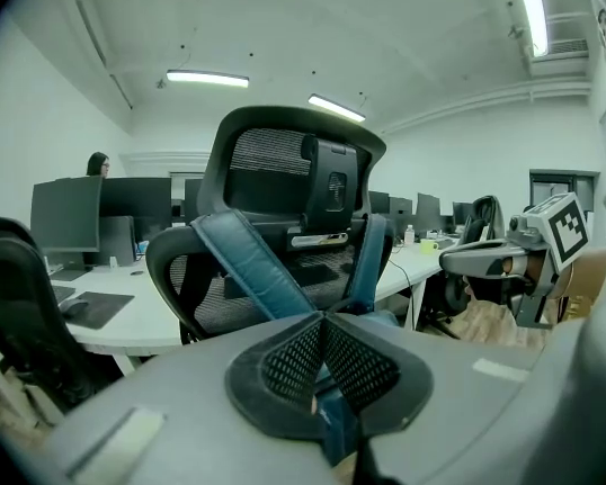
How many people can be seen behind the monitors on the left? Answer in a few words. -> Just one person
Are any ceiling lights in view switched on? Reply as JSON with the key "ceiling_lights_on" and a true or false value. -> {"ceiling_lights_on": true}
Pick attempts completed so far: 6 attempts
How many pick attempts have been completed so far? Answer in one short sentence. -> 6 attempts have been completed so far.
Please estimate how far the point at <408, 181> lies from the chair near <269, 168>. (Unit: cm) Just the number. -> 326.5
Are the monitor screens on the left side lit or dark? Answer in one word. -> Dark
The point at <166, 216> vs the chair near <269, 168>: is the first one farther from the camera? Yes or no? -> Yes
